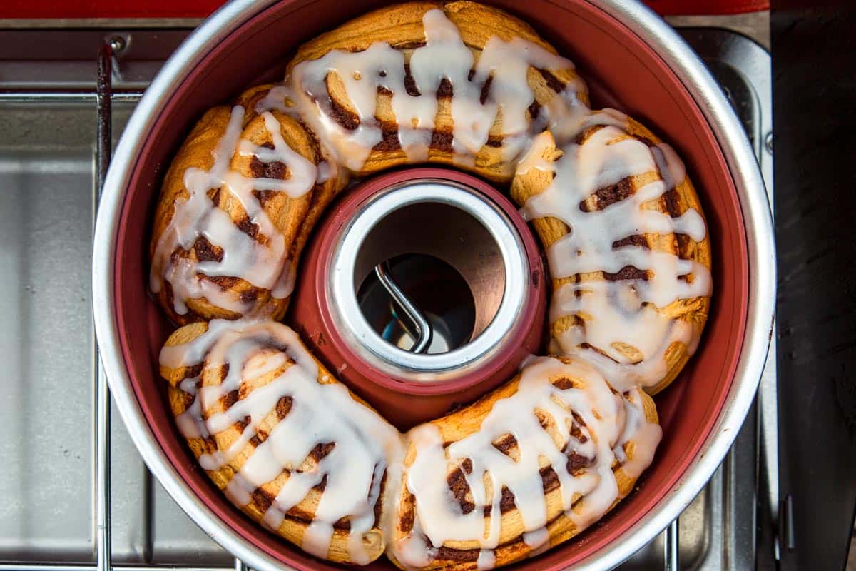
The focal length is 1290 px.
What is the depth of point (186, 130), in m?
0.494
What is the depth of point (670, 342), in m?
0.485
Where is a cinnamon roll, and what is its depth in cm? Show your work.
Position in the image: (619, 248)
Endpoints: (588, 120), (655, 392)
Apparent size = √((655 - 588)² + (392 - 120)²) = 280 px
Real size ≈ 10.6 cm
Distance = focal length × real size / apparent size = 1290 × 10.6 / 280 = 48.8 cm
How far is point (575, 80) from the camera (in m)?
0.501
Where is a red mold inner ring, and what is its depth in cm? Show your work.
Position in the image: (386, 385)
Endpoints: (299, 280), (535, 352)
Apparent size = √((535 - 299)² + (352 - 280)²) = 247 px
Real size ≈ 9.3 cm
Distance = focal length × real size / apparent size = 1290 × 9.3 / 247 = 48.6 cm
